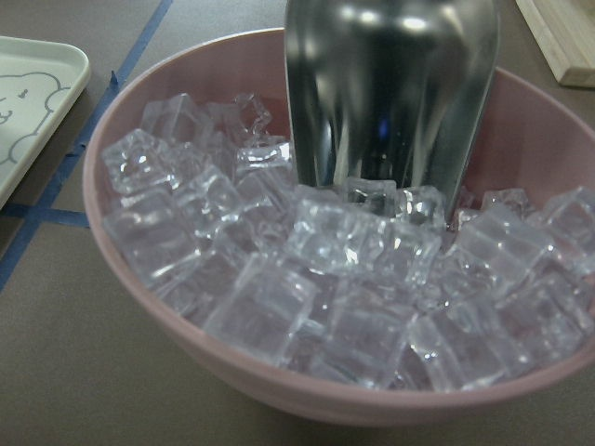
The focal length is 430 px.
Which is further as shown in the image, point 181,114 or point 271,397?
point 181,114

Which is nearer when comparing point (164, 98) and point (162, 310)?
point (162, 310)

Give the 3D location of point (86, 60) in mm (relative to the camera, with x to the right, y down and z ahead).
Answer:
(-158, -123, 322)

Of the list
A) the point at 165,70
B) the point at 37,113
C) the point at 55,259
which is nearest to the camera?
the point at 165,70

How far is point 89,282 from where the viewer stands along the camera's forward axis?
23.0 centimetres

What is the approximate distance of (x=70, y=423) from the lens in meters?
0.189

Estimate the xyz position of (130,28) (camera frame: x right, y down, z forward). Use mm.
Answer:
(-145, -171, 374)

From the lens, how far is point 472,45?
0.560 ft

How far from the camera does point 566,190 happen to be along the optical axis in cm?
19.5

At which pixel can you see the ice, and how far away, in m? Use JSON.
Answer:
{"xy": [354, 279], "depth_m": 0.134}

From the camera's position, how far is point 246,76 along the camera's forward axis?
0.693 ft

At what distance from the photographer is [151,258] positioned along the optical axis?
149mm

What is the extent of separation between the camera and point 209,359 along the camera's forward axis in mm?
127

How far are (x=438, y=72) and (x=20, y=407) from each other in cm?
23.0

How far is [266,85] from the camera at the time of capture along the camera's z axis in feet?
0.715

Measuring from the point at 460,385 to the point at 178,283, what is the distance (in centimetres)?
9.2

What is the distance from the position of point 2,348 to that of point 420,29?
0.772ft

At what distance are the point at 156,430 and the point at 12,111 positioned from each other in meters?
0.246
